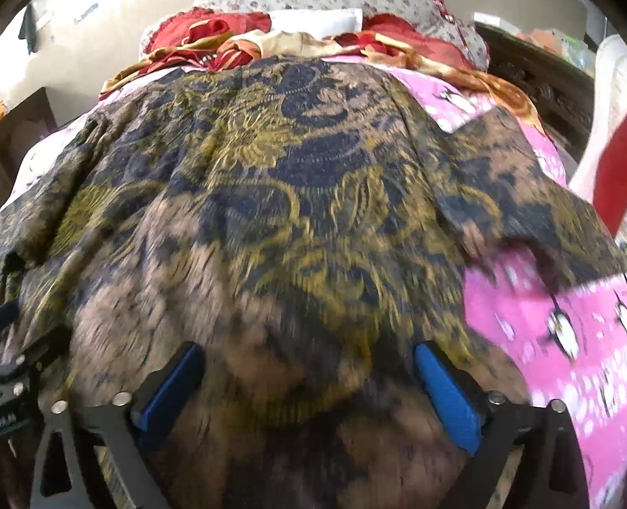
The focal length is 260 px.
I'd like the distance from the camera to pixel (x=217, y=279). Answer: 0.112m
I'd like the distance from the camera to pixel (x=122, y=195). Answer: 0.147m
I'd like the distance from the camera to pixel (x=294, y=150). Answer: 0.165m
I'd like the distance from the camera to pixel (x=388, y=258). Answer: 0.120m
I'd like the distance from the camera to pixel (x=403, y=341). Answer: 0.097m
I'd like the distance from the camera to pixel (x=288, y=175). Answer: 0.154m
